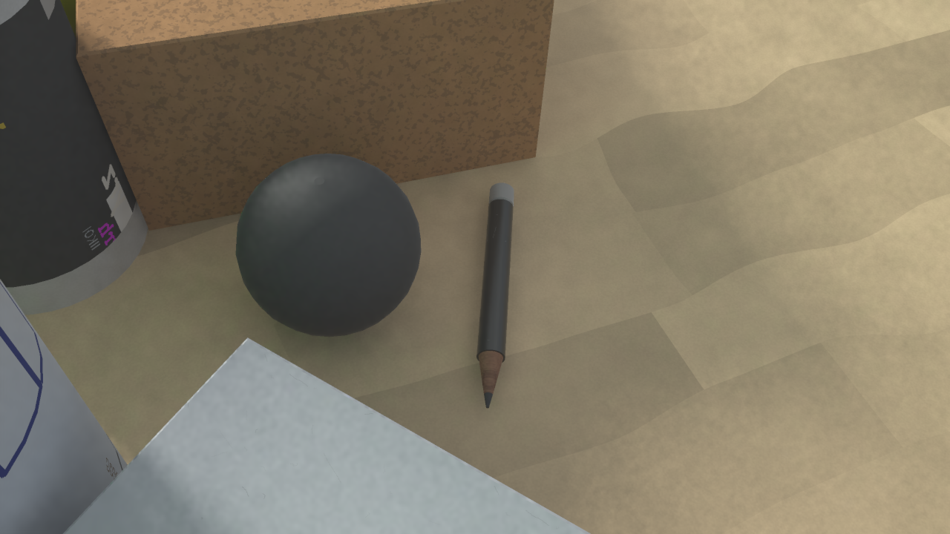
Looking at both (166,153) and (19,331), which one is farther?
(166,153)

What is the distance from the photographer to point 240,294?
0.279m

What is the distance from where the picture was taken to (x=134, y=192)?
280 mm

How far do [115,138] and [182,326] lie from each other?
0.064 metres

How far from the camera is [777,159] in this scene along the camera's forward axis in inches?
12.95

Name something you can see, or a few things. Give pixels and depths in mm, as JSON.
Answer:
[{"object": "pen", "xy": [495, 287], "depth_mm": 273}]

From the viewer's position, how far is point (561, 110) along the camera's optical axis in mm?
344

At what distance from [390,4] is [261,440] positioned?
156 mm

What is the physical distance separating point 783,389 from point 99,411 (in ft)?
0.699

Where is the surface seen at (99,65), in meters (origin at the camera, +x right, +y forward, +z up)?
(-0.110, 0.240, 0.059)

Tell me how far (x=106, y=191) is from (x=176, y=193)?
2.7cm

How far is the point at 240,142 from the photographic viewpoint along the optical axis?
0.276 metres

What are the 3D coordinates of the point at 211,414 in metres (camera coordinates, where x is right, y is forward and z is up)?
(-0.049, 0.152, -0.027)

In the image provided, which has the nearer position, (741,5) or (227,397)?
(227,397)

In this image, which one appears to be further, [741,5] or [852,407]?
[741,5]

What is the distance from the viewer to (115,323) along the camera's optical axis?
0.271 m

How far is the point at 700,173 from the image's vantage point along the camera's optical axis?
0.323 m

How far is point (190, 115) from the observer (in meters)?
0.263
